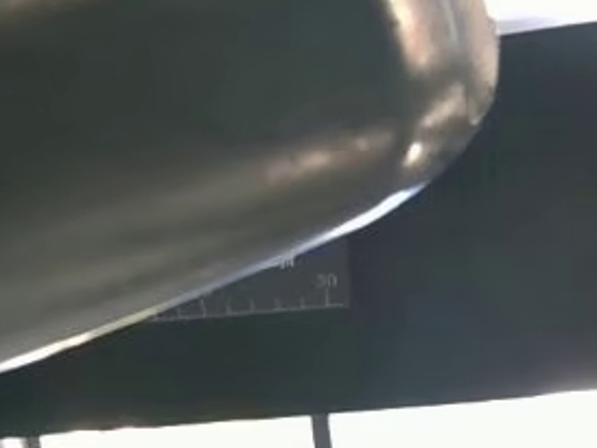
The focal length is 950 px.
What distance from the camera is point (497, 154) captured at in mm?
358

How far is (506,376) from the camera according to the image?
387 mm

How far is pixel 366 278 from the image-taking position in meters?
0.373

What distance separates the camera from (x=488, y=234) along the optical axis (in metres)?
0.368

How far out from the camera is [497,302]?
37.7cm

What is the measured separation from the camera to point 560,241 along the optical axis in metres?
0.370
